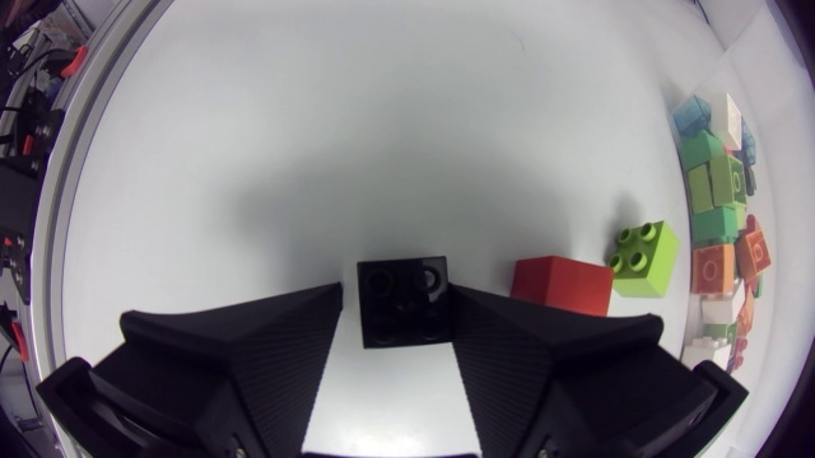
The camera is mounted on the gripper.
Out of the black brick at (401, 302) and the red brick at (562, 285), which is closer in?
That's the red brick.

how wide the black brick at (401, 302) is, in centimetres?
3.5 cm, roughly.

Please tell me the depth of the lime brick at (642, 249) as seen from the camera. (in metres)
I'd say 0.097 m.

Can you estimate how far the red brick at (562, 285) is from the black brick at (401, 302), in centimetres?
6.1 cm

